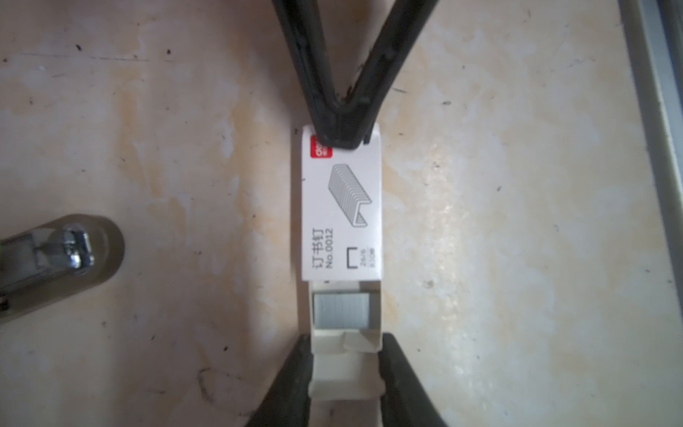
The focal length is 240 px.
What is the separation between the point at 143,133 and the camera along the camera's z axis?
0.353 ft

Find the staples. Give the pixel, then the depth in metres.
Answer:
(341,309), 0.093 metres

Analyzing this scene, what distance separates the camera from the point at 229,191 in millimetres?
106

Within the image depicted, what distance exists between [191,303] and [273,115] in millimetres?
82

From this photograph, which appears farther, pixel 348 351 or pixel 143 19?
pixel 143 19

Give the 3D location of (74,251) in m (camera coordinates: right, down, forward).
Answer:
(-0.100, 0.013, 0.093)

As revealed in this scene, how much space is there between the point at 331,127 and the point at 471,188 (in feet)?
0.219

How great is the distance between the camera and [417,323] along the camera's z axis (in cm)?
10.1

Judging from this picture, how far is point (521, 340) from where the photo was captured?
10.0 cm

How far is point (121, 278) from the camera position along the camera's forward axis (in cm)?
10.3

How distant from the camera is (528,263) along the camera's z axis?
0.103m

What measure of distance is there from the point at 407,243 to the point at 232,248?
7.4 cm

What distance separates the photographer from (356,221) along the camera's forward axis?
0.088 metres

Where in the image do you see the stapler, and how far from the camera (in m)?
(75,246), 0.094 m

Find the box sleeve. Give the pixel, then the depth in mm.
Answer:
(341, 206), 89 mm

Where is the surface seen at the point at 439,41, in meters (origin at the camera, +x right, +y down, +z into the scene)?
(0.045, -0.074, 0.111)

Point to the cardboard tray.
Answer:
(346, 370)

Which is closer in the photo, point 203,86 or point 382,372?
point 382,372

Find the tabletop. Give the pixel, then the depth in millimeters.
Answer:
(518, 221), 104 millimeters

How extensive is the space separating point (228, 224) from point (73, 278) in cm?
5.8

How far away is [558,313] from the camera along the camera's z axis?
101 mm
